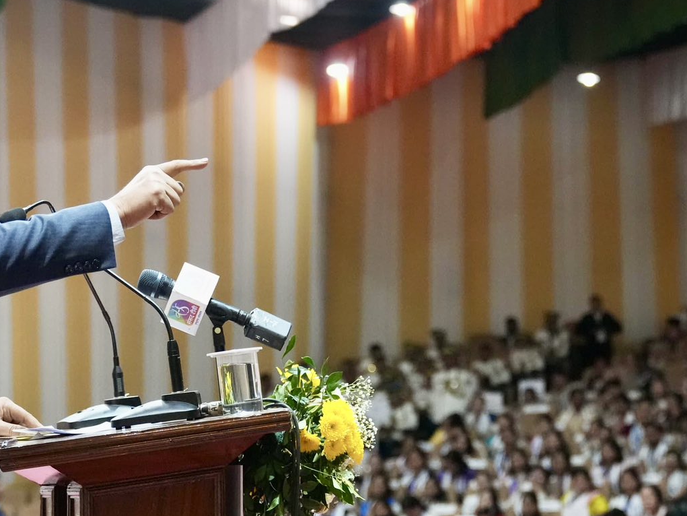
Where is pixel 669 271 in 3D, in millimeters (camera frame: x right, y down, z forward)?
(3583, 148, 14777)

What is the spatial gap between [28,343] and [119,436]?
9922 millimetres

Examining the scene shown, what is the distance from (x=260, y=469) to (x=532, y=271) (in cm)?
1298

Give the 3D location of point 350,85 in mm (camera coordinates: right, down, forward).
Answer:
(62, -1648, 12845)

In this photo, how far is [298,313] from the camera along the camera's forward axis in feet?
43.2

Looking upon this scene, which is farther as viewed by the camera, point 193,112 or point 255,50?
point 193,112

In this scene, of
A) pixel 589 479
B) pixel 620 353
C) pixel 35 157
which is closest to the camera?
pixel 589 479

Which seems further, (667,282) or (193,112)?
(667,282)

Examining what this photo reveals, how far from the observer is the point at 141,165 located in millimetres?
12126

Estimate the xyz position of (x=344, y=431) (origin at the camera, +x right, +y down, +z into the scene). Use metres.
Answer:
(0.00, 0.26, 2.01)

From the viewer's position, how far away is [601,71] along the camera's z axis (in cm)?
1464

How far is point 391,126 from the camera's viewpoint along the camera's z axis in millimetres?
14921

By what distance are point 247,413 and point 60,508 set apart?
36 cm

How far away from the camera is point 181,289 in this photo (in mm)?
1768

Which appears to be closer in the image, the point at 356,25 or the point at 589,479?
the point at 589,479

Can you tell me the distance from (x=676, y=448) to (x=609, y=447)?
0.46m

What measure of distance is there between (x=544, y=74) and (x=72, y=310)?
4572 millimetres

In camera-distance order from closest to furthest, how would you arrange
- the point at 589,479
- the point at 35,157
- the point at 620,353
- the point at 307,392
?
the point at 307,392 → the point at 589,479 → the point at 35,157 → the point at 620,353

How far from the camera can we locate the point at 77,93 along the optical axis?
11.8 m

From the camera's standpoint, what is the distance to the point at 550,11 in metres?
11.3

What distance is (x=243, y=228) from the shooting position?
1283cm

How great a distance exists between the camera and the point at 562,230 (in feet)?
48.6

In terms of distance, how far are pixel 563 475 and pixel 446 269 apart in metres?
5.60
